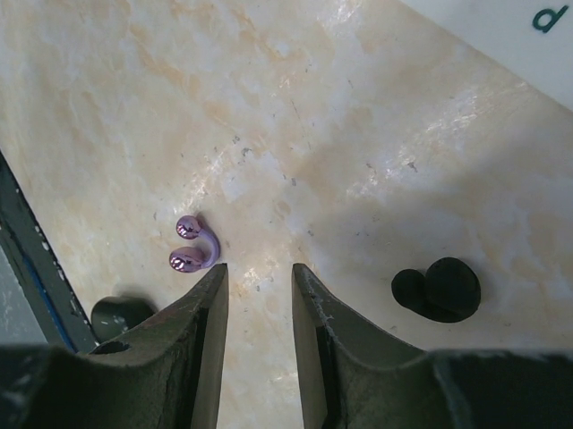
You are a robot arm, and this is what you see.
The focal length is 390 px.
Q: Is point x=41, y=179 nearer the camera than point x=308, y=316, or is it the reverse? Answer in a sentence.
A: From the camera's viewpoint, the closer of point x=41, y=179 and point x=308, y=316 is point x=308, y=316.
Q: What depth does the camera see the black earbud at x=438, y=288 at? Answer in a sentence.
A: The black earbud at x=438, y=288 is at a depth of 4.9 inches.
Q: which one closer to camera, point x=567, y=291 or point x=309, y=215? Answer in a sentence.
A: Of point x=567, y=291 and point x=309, y=215, the camera is closer to point x=567, y=291.
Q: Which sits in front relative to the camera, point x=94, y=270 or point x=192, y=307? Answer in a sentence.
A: Looking at point x=94, y=270 and point x=192, y=307, the camera sits closer to point x=192, y=307.
